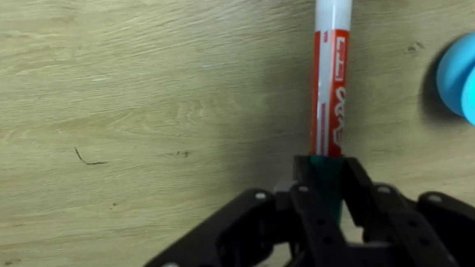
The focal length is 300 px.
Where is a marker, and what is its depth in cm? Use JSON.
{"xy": [331, 90], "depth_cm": 15.7}
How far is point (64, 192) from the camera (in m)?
0.403
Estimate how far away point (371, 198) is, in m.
0.123
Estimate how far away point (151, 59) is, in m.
0.328
